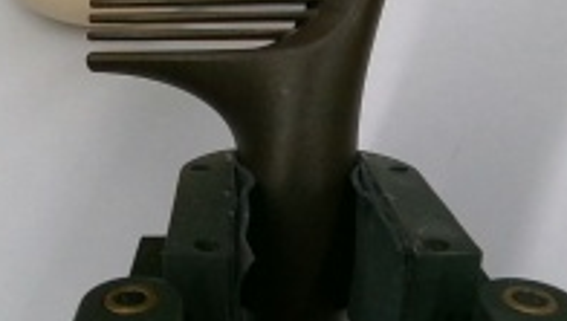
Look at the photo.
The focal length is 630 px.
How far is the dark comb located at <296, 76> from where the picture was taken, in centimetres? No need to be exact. About 10 centimetres
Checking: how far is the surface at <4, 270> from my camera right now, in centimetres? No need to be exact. About 18 centimetres
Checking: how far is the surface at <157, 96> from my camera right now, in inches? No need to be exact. About 8 inches
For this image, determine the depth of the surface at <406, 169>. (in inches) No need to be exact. About 4 inches
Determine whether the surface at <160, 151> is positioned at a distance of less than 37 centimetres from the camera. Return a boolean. True
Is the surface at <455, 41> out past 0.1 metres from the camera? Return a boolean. True
